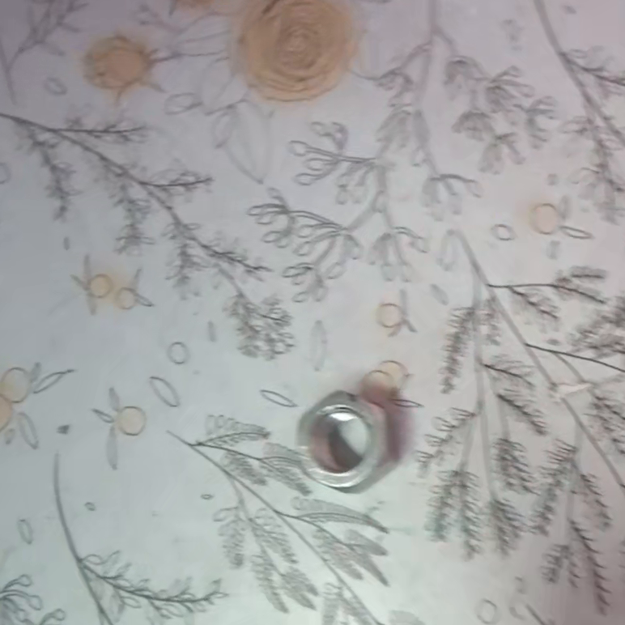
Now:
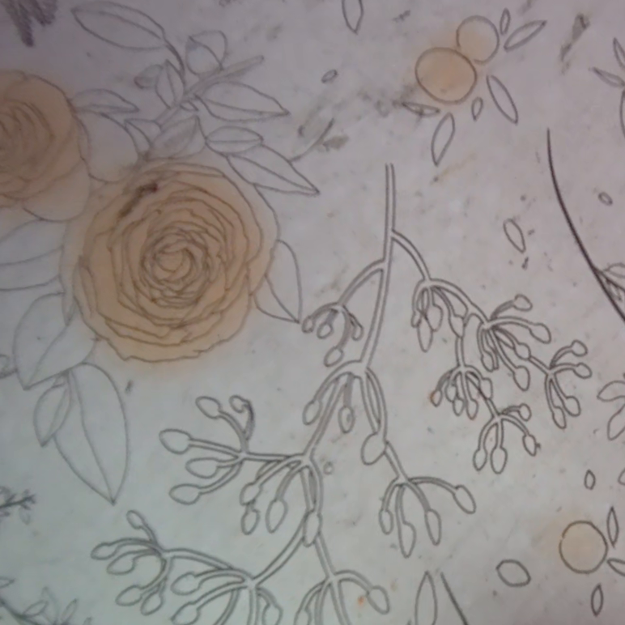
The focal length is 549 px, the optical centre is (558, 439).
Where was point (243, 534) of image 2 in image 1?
[338, 204]
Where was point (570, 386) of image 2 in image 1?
[542, 123]
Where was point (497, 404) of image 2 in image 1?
[497, 132]
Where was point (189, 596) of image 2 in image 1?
[306, 238]
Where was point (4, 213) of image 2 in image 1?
[192, 8]
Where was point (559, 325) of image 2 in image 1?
[537, 86]
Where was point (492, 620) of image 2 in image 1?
[489, 259]
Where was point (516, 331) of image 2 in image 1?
[509, 89]
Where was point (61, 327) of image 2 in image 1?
[229, 78]
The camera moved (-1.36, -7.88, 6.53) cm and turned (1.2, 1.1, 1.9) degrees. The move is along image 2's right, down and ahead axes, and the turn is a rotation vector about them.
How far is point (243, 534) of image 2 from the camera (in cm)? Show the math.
Match in image 1: (338, 204)
Lens distortion: small, but non-square pixels can throw off triangulation
Depth by eye ~ 10.3 cm
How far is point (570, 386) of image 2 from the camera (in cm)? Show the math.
Match in image 1: (542, 123)
Lens distortion: small, but non-square pixels can throw off triangulation
Depth by eye ~ 10.7 cm
